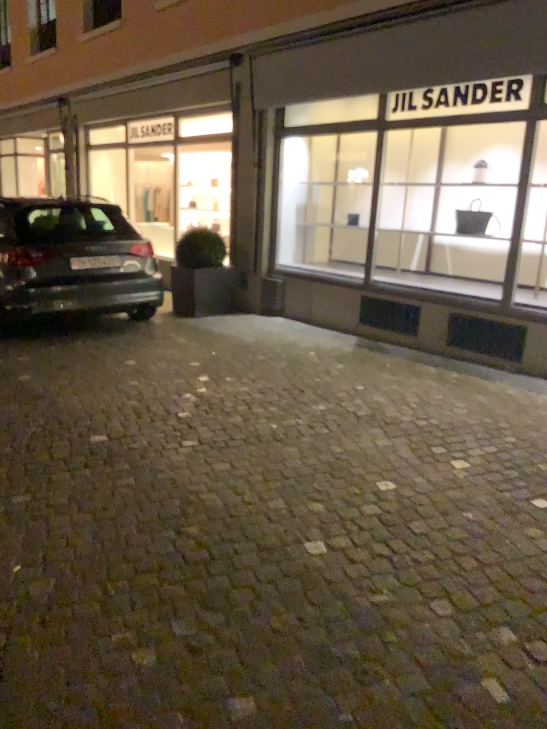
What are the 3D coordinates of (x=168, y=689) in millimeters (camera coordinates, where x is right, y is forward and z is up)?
(-308, 1810, -984)

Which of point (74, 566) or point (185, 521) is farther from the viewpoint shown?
point (185, 521)

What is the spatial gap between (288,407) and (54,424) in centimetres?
153

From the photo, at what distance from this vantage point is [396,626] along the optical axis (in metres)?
2.09

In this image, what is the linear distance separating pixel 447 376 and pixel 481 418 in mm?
923

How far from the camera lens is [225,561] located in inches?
96.7

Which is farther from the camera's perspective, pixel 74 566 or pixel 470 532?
pixel 470 532

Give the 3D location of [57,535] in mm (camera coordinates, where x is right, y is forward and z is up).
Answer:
(-926, 2631, -769)

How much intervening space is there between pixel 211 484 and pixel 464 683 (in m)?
1.59

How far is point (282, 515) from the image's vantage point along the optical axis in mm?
2811

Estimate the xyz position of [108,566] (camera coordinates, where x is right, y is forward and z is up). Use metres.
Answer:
(-0.65, 2.41, -0.83)

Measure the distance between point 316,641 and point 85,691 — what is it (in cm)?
73

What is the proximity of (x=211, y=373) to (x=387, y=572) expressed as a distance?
9.31 ft

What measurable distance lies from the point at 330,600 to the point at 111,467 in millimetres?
1537

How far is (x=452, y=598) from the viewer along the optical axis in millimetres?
2236

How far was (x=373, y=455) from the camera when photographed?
11.4 ft

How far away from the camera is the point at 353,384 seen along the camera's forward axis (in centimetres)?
467

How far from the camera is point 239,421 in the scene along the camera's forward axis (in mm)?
3963

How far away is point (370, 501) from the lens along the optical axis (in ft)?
9.66

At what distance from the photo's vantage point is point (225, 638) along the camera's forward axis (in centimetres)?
202
